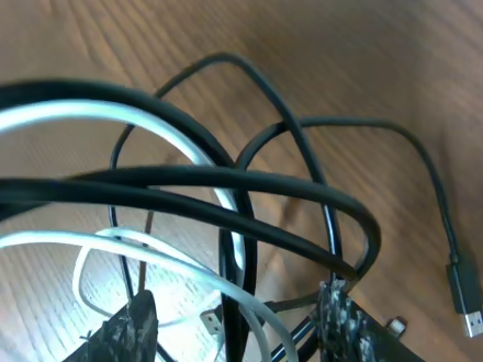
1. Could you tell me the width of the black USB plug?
0.6 inches
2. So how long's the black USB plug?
1.7 inches
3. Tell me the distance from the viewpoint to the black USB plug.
8.0 inches
